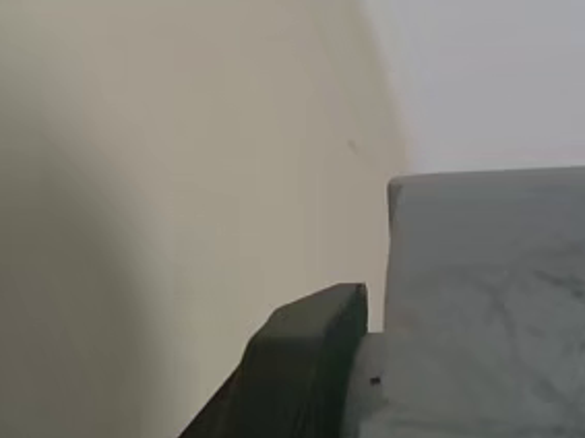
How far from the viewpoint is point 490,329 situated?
0.236 ft

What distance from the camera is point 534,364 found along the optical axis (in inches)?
2.69

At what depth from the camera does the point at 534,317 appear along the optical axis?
0.072 meters

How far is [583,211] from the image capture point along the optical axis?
0.082 meters

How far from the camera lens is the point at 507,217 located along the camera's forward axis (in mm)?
83

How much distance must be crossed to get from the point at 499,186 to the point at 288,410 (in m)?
0.036

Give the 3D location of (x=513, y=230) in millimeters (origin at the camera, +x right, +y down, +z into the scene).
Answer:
(22, 1, 81)

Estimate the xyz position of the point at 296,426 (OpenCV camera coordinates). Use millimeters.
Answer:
(0, 17, 66)

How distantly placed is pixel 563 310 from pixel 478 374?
1.1 centimetres

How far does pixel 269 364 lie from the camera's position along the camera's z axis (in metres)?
0.073

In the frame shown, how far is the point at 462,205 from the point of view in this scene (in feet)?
0.282

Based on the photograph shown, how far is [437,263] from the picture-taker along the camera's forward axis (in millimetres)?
79

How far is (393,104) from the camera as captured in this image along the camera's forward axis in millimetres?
507

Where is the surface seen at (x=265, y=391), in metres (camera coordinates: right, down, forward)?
(-0.002, 0.015, 0.070)
